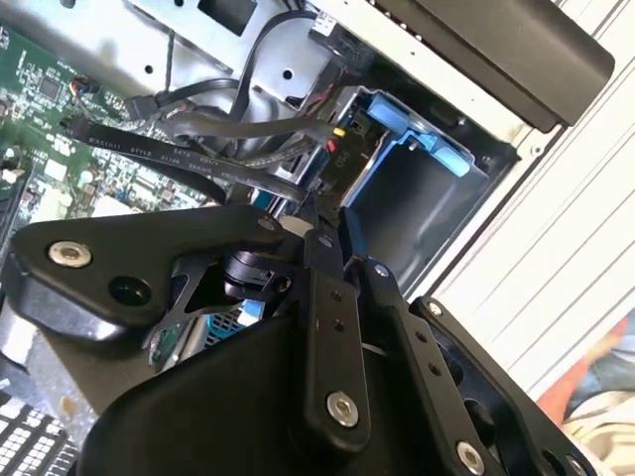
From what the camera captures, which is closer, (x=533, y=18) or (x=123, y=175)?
(x=533, y=18)

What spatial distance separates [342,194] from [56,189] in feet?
0.792

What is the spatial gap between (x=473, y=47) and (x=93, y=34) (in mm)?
259

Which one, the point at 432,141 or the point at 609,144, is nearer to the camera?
the point at 432,141

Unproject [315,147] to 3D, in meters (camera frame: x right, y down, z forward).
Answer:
(-0.001, -0.039, 0.170)

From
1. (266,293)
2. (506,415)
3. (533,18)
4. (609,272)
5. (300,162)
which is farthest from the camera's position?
(609,272)

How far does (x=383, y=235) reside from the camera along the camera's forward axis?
24.0cm

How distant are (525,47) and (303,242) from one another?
10.3 cm

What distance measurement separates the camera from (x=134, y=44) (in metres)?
0.272

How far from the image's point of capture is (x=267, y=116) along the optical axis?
292 mm

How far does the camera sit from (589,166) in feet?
1.072

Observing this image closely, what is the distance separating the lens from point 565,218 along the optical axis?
1.127 feet

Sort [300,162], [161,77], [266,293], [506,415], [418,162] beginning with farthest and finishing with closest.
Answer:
[161,77]
[418,162]
[300,162]
[266,293]
[506,415]

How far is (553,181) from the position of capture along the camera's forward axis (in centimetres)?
33.1

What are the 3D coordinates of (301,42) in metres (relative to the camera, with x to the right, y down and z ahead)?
(-0.007, -0.097, 0.194)

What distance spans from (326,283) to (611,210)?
0.359 meters

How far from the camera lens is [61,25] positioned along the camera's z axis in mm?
265

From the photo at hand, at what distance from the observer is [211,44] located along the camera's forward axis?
0.193 meters

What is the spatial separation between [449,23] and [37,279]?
0.448 ft

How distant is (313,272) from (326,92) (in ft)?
0.449

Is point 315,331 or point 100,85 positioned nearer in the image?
point 315,331

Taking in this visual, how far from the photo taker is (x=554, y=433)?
8.4 centimetres

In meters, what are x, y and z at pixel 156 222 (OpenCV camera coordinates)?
(-0.035, -0.003, 0.087)
